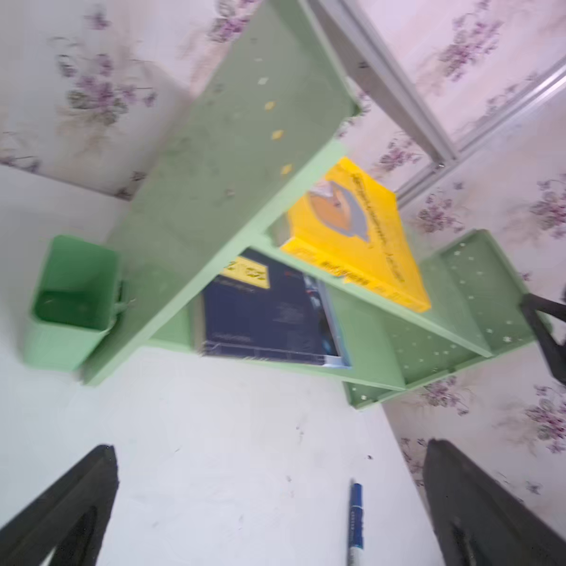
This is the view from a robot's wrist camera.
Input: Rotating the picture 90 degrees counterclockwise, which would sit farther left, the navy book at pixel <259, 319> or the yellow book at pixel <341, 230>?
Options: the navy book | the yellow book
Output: the yellow book
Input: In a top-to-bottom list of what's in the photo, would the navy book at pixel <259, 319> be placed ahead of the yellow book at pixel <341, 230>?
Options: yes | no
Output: no
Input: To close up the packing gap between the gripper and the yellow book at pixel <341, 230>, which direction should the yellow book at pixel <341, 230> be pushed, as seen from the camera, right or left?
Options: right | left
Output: left
